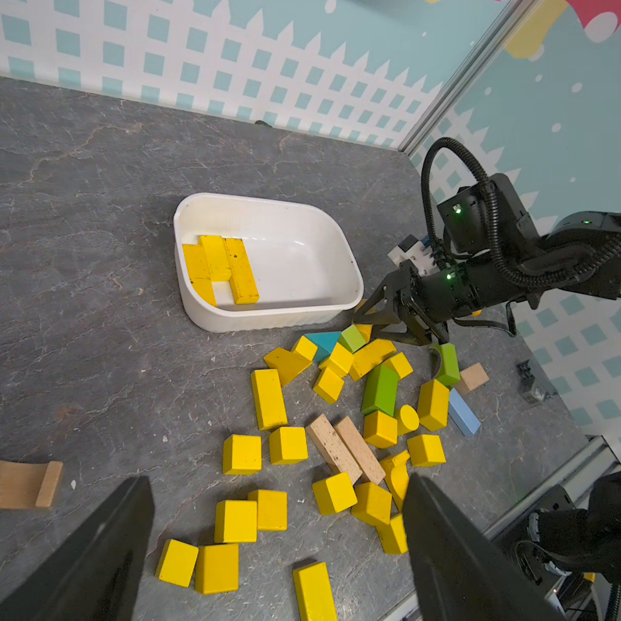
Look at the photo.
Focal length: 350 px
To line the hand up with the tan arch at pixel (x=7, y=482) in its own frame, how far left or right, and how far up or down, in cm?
left by 20.3; down by 14.6

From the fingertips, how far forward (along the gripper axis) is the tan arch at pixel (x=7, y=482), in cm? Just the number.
11.5

